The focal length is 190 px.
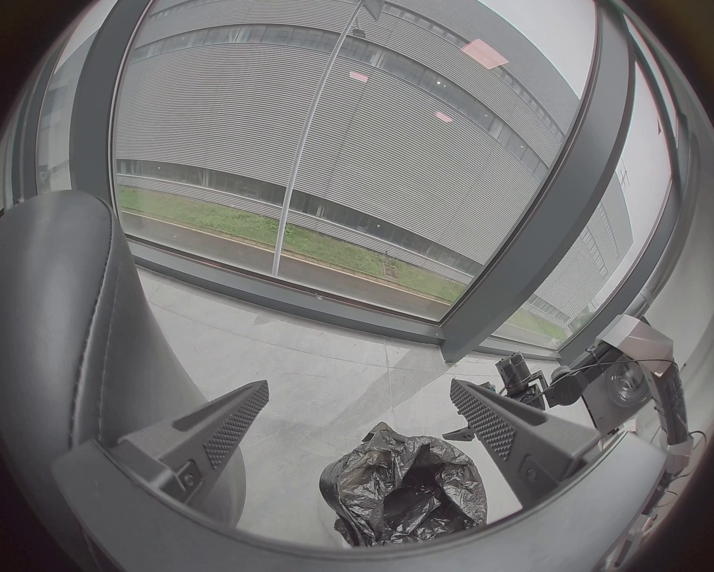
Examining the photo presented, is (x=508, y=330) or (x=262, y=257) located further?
(x=508, y=330)

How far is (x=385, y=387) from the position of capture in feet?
1.749

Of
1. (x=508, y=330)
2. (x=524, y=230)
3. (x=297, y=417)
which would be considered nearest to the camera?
(x=297, y=417)

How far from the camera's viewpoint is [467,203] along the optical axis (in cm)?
48.2

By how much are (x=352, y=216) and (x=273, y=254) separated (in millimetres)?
275

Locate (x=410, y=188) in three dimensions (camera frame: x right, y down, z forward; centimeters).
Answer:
(14.0, -25.8, 46.4)

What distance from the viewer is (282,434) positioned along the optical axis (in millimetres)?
346

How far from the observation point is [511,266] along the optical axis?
0.515 meters

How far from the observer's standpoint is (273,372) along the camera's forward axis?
44.9 centimetres

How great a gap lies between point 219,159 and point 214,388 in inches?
22.60

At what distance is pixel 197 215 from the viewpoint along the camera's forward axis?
1.539 ft

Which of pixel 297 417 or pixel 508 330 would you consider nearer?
pixel 297 417

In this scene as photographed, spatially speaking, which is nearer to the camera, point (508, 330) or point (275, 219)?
point (275, 219)

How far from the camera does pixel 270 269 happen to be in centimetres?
60.6

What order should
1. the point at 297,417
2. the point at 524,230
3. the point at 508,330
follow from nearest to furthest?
the point at 297,417, the point at 524,230, the point at 508,330

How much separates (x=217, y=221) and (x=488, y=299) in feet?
2.985

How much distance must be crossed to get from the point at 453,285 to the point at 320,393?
0.575 m

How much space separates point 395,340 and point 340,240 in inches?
15.95

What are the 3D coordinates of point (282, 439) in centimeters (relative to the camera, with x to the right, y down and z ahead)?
(-16.2, 33.3, 33.8)

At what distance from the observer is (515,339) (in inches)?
37.31

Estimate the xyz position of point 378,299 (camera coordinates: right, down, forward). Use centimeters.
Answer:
(7.9, 4.5, 70.1)

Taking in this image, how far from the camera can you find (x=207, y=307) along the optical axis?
1.628ft

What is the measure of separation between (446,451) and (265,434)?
0.358 meters
